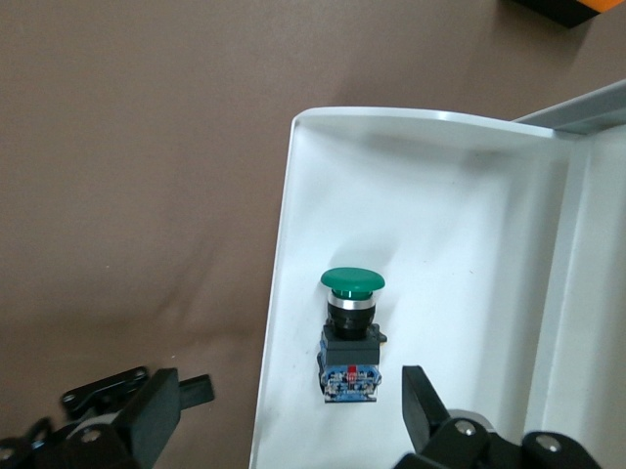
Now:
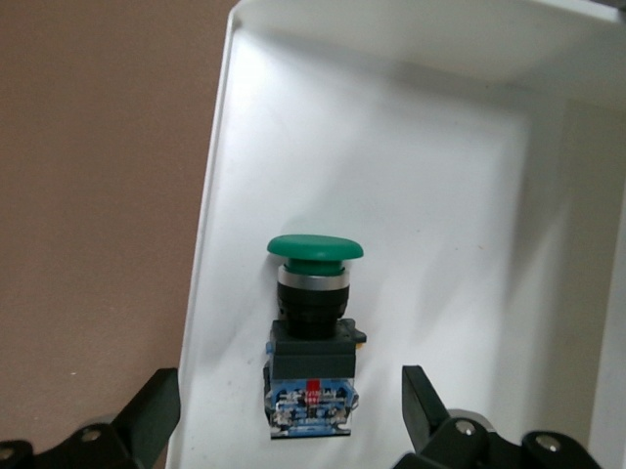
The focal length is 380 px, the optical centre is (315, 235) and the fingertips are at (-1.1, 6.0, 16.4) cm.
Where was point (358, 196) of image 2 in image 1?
[382, 239]
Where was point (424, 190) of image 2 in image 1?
[429, 232]
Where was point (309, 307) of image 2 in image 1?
[349, 320]
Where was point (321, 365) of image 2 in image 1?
[357, 356]
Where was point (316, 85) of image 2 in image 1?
[352, 162]
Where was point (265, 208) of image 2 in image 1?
[317, 249]
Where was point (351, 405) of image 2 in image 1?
[377, 382]
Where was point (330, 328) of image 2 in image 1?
[362, 332]
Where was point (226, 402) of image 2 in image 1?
[292, 378]
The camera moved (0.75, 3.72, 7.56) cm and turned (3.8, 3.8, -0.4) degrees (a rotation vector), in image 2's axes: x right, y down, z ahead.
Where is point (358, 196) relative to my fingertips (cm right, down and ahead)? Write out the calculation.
In image 1: (382, 239)
Lens distortion: small
Corrected for the turn = (382, 239) rotated by (-3.8, -3.8, 0.4) degrees = (356, 264)
Shift in y = 264 - 196 = 68 px
Pixels from centre = 264 - 235 = 29 px
Depth = (focal length * move down - pixels from centre * move ahead) / shift = (380 * 3.72 - 29 * 7.56) / 68 = (1413.6 - 219.24) / 68 = 1194.36 / 68 = 17.6 cm
Right of the camera = (x - centre x) * depth / focal length = (358 - 315) * 17.6 / 380 = 2.0 cm
Down from the camera = (y - centre y) * depth / focal length = (196 - 235) * 17.6 / 380 = -1.8 cm
From the fingertips = (right, down, depth) - fingertips = (2.0, -1.8, 17.6) - (-1.1, 6.0, 16.4) = (3.1, -7.8, 1.2) cm
Between the fingers? no
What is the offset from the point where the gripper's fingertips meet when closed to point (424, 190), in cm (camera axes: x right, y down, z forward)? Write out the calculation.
In image 1: (429, 232)
Lens distortion: small
Corrected for the turn = (429, 232) rotated by (-3.8, -3.8, 0.4) degrees = (402, 258)
Shift in y = 258 - 190 = 68 px
Pixels from centre = 258 - 235 = 23 px
Depth = (focal length * move down - pixels from centre * move ahead) / shift = (380 * 3.72 - 23 * 7.56) / 68 = (1413.6 - 173.88) / 68 = 1239.72 / 68 = 18.2 cm
Right of the camera = (x - centre x) * depth / focal length = (424 - 315) * 18.2 / 380 = 5.2 cm
Down from the camera = (y - centre y) * depth / focal length = (190 - 235) * 18.2 / 380 = -2.2 cm
From the fingertips = (right, down, depth) - fingertips = (5.2, -2.2, 18.2) - (-1.1, 6.0, 16.4) = (6.3, -8.2, 1.8) cm
Between the fingers? no
